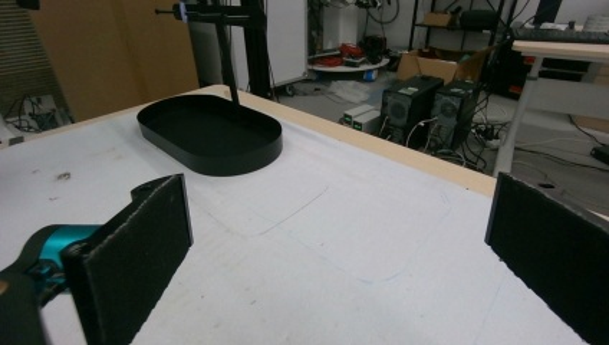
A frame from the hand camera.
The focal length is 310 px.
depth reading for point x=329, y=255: 12 inches.
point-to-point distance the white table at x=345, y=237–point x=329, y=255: 1 inch.
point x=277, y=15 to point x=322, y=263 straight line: 93 inches.
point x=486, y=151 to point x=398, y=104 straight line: 24 inches.
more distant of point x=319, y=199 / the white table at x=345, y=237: Point x=319, y=199.
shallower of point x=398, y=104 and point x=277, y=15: Point x=398, y=104.
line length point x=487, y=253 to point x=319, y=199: 7 inches.
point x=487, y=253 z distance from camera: 12 inches.
